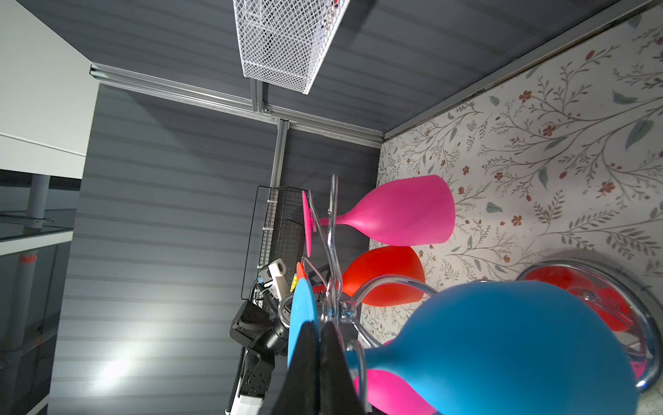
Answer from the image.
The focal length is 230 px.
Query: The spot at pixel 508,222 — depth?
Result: I'd estimate 38.5 centimeters.
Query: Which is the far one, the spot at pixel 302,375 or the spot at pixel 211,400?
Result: the spot at pixel 211,400
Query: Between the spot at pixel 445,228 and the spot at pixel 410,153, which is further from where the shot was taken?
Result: The spot at pixel 410,153, by depth.
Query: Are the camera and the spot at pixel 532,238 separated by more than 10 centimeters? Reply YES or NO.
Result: YES
